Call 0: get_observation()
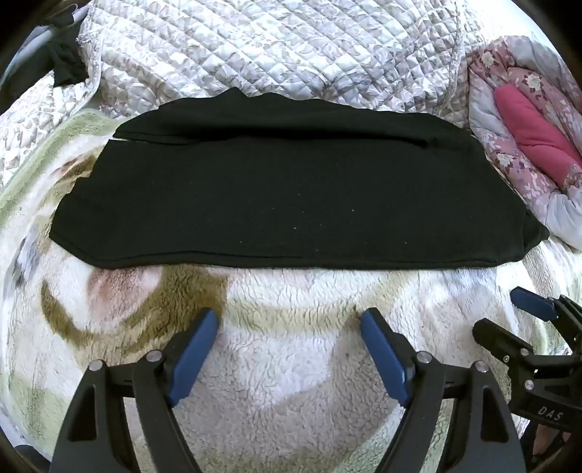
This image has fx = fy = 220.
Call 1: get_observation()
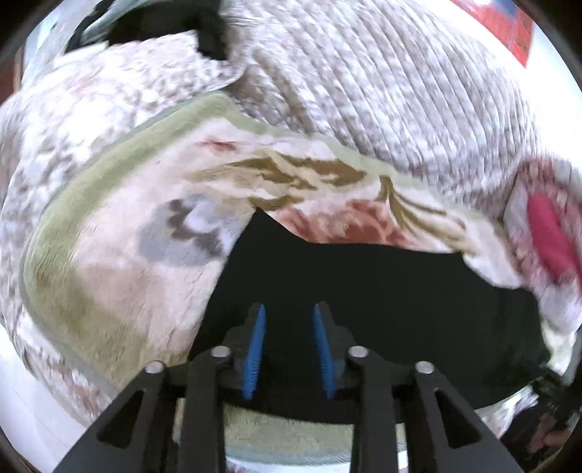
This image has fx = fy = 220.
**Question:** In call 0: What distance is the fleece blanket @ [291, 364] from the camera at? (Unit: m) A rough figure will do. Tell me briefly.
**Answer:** Roughly 0.10 meters.

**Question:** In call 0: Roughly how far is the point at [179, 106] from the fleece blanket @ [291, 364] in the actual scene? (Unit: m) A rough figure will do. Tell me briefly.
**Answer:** My estimate is 0.34 meters.

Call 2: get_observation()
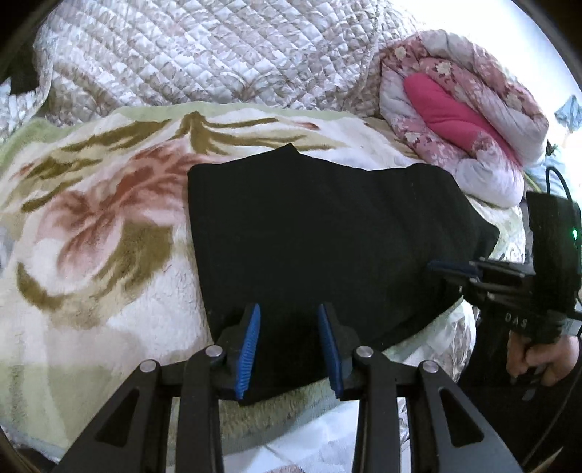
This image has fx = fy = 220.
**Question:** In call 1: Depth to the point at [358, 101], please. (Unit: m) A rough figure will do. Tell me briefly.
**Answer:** Its depth is about 0.38 meters.

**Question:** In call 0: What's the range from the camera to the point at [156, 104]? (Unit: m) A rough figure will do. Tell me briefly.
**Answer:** Roughly 0.31 meters.

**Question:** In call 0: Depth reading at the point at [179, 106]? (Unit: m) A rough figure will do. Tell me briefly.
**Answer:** The camera is 0.25 meters from the point at [179, 106].

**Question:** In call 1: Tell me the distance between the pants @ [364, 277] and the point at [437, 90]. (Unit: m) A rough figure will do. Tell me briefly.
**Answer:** Close to 0.49 meters.

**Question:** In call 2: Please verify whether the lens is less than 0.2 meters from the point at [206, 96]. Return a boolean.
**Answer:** false

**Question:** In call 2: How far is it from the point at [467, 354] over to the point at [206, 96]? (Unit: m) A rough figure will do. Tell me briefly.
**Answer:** 0.59 meters or so.

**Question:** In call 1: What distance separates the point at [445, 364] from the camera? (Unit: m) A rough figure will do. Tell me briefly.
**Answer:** The point at [445, 364] sits about 0.17 meters away.

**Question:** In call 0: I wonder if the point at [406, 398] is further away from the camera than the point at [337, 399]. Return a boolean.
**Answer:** false

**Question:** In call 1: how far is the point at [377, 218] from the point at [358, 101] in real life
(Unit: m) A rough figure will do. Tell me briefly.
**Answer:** Somewhere around 0.28 meters.

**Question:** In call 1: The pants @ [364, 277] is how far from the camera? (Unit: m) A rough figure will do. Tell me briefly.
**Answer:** It's roughly 0.22 meters from the lens.

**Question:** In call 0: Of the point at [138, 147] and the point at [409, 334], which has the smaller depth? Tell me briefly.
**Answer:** The point at [409, 334], I think.

